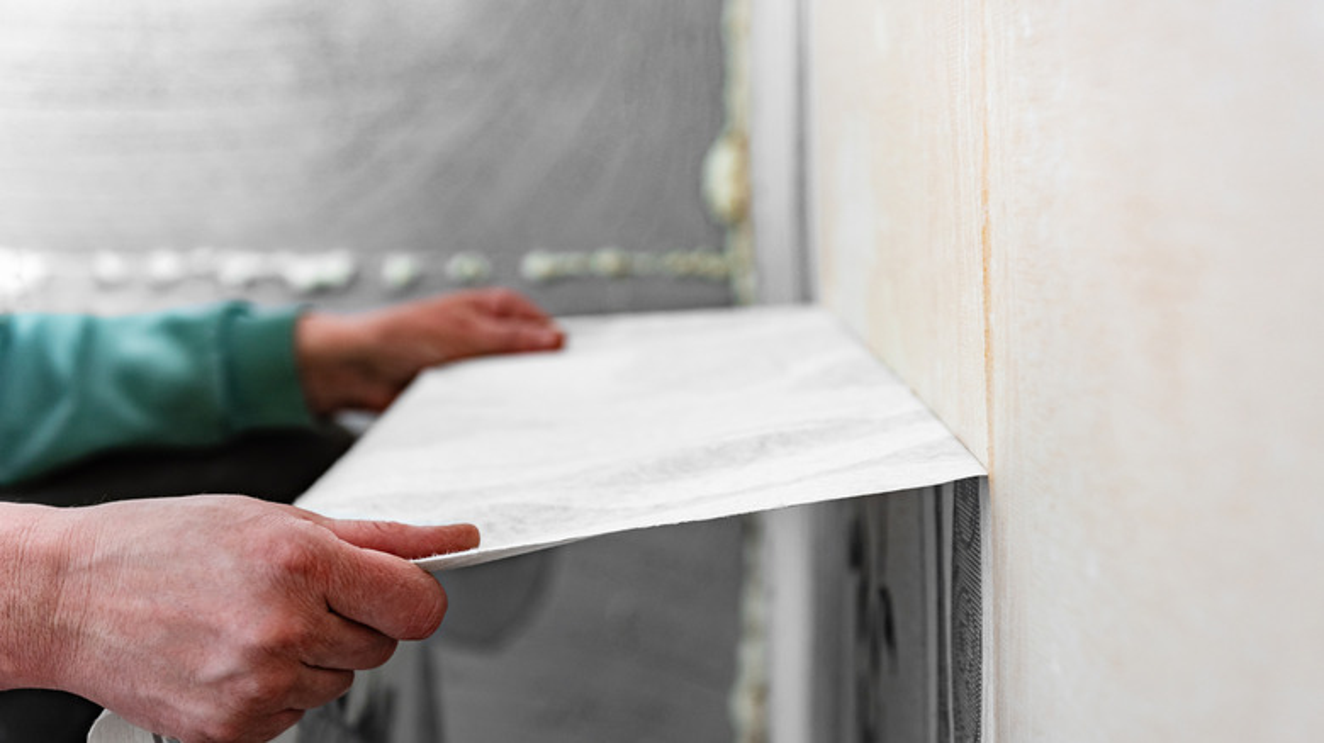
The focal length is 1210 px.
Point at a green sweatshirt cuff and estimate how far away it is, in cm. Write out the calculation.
Pixel: (263, 368)
Edges: (257, 309), (270, 426)
Span in pixels = √((270 − 257)² + (426 − 309)²) = 118 px
Actual span ≈ 8.5 cm
Distance from the camera = focal length × actual span / span in pixels = 1210 × 8.5 / 118 = 87.2 cm
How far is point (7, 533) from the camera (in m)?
0.493
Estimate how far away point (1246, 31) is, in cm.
35.1
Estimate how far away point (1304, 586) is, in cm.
34.6
